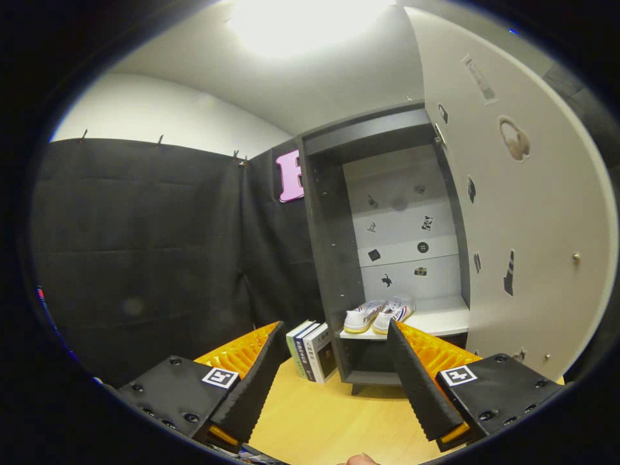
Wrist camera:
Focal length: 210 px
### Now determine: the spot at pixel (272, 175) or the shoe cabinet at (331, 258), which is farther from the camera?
spot at pixel (272, 175)

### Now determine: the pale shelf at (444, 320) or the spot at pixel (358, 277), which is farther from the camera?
spot at pixel (358, 277)

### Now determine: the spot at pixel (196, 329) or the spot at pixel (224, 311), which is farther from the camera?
spot at pixel (224, 311)

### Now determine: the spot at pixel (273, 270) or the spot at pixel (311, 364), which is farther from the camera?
spot at pixel (273, 270)

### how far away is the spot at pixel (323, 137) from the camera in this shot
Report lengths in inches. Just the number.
20.9

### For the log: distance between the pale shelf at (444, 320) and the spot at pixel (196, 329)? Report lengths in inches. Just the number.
39.4

